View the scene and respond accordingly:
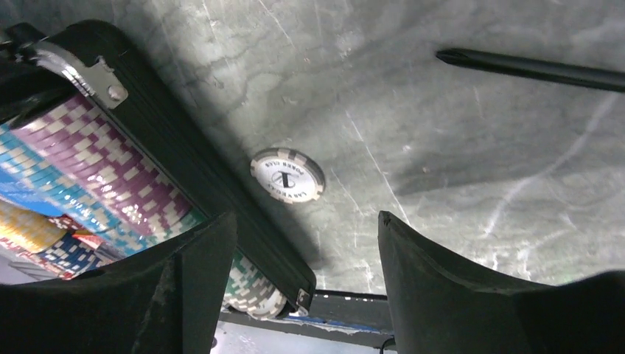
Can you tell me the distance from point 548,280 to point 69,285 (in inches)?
8.25

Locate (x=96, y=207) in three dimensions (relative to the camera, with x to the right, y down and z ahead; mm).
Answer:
(-115, 17, 164)

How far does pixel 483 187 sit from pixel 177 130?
0.14 meters

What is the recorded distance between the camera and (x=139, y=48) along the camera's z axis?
133 millimetres

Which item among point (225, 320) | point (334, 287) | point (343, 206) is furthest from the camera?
point (225, 320)

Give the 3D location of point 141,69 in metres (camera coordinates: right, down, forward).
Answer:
(-0.069, -0.042, 0.125)

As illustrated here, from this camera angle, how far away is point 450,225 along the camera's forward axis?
0.530 feet

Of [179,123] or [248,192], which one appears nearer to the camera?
[179,123]

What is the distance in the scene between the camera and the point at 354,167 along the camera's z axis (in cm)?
15.0

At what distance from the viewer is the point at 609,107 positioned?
98 millimetres

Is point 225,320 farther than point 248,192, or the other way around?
point 225,320

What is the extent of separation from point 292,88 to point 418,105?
4.9 centimetres

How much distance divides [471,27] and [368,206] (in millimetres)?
98

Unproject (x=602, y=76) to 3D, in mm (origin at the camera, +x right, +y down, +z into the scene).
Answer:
(78, -27, 87)

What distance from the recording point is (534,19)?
0.284ft

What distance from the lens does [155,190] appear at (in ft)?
0.47

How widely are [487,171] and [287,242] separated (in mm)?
132

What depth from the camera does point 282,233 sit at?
21.5 centimetres

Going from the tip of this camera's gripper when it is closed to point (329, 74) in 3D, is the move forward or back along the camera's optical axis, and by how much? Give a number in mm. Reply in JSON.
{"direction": "back", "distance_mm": 32}

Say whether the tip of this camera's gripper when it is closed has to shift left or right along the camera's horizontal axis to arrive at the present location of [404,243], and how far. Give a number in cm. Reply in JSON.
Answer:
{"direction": "right", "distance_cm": 3.3}

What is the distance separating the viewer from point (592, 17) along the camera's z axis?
0.08 metres

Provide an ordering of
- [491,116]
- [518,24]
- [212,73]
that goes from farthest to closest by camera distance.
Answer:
[212,73] → [491,116] → [518,24]

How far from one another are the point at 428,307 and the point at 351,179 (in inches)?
3.32

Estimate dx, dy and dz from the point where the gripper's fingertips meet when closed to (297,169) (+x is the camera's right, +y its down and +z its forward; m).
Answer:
(-0.005, -0.022, 0.011)

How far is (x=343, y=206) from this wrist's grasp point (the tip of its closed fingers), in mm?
33

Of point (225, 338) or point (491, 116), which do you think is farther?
point (225, 338)

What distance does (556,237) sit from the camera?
0.15 metres
